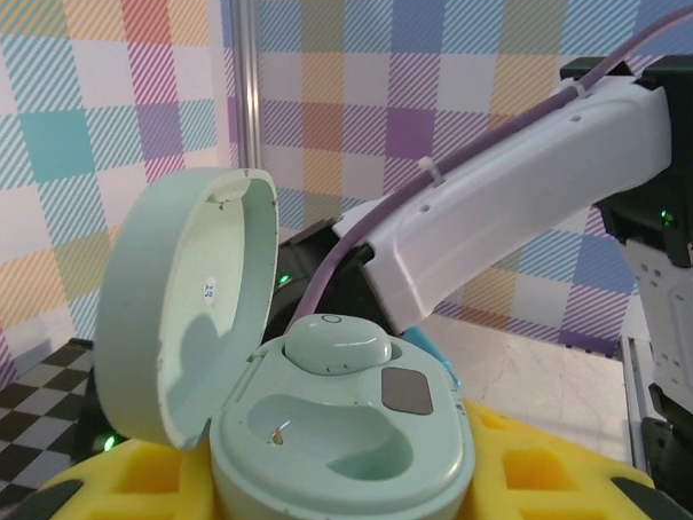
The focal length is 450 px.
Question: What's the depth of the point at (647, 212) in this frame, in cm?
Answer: 28 cm

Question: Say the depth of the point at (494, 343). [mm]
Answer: 722 mm

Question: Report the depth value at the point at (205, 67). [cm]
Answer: 81 cm

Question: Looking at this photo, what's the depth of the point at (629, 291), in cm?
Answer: 72 cm

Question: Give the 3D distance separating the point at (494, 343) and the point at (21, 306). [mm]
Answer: 688 mm

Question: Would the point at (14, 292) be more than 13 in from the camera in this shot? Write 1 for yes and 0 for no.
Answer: 1

